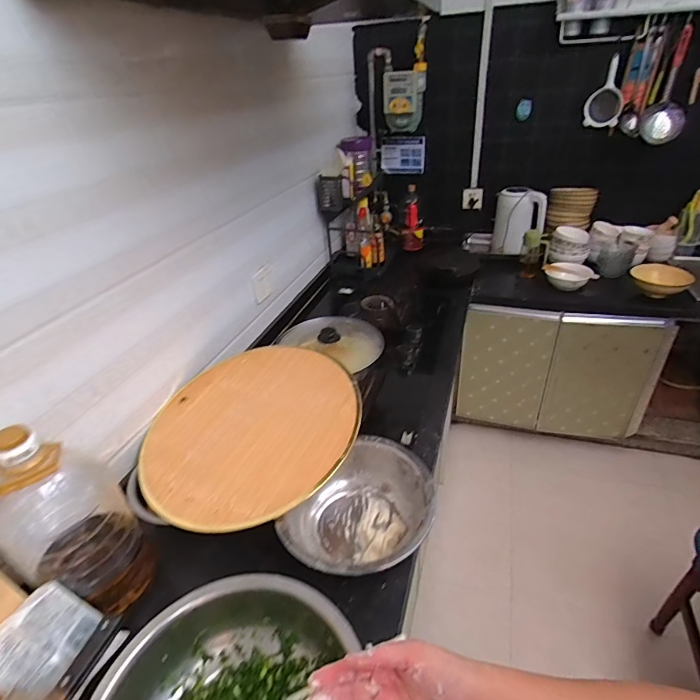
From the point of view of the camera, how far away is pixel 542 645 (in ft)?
4.310

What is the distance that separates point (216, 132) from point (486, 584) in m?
1.840

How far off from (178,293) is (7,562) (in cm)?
58.1

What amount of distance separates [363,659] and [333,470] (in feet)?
1.395

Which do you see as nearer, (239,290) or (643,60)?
(239,290)

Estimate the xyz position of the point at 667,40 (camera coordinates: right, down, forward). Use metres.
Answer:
(1.004, -0.979, 1.326)

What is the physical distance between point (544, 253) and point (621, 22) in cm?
73.9

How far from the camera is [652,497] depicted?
1679 mm

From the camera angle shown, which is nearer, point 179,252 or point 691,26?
point 179,252

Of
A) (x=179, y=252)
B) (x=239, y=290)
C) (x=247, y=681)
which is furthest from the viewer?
(x=239, y=290)

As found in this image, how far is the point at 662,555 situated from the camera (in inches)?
59.41

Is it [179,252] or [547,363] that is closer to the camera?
[179,252]

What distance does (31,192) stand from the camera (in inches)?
25.83

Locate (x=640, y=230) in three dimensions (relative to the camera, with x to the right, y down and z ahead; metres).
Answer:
(1.170, -0.479, 1.675)

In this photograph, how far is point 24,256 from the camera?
0.656m

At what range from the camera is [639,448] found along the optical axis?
1.823m

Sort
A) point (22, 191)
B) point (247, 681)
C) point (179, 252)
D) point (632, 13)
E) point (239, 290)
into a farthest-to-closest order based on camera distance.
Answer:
1. point (632, 13)
2. point (239, 290)
3. point (179, 252)
4. point (22, 191)
5. point (247, 681)

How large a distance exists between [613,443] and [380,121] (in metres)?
1.739

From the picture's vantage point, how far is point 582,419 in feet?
5.891

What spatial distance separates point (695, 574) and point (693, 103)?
1.511 meters

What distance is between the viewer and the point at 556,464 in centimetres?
178.0

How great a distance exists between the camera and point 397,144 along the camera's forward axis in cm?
193.6

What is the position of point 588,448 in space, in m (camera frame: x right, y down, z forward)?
(1.059, 0.435, 1.834)
